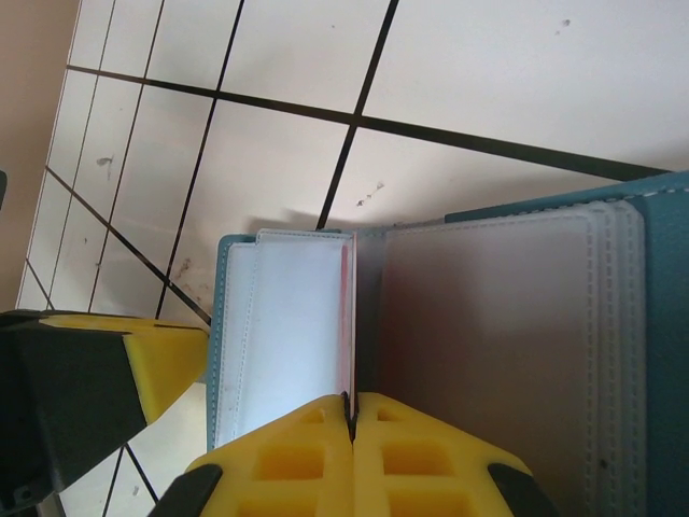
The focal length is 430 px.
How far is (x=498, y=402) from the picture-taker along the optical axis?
9.2 centimetres

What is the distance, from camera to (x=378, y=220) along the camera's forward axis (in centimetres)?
13.5

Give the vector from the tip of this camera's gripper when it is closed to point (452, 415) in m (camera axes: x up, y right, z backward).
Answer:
(-0.002, 0.024, -0.008)

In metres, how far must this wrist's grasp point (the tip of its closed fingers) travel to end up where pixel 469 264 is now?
0.044

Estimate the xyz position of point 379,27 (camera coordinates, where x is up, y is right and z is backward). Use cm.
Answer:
(7.9, 1.2, -14.2)

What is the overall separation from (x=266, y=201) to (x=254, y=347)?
6.2cm

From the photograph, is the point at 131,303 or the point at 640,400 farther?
the point at 131,303

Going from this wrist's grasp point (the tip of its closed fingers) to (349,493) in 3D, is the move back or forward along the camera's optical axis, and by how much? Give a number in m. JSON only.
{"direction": "back", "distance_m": 0.037}

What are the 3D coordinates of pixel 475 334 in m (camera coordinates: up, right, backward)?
(-0.016, 0.030, -0.097)

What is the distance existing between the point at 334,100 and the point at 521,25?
6.7cm

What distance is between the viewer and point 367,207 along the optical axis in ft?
0.455

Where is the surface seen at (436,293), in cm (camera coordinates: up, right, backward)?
(-0.8, 2.3, -10.6)

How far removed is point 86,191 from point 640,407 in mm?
372

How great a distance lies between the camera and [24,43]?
1.441 ft

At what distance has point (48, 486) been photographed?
14.5 centimetres

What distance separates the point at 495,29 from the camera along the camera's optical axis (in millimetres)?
114

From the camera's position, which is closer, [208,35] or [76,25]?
[208,35]

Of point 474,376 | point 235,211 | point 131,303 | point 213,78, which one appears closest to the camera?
point 474,376

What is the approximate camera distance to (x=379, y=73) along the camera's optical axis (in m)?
0.140

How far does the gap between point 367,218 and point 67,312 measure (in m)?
0.157

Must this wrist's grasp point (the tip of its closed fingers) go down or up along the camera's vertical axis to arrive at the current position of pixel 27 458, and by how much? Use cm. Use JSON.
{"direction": "down", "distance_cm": 3.2}

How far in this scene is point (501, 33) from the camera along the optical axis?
0.113m

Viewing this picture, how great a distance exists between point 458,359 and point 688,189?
0.055 m

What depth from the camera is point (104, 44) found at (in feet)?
1.115

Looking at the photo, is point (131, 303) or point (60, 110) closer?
point (131, 303)

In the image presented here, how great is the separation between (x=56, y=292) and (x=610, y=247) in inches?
16.21

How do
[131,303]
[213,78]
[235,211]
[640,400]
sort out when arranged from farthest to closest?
[131,303] → [213,78] → [235,211] → [640,400]
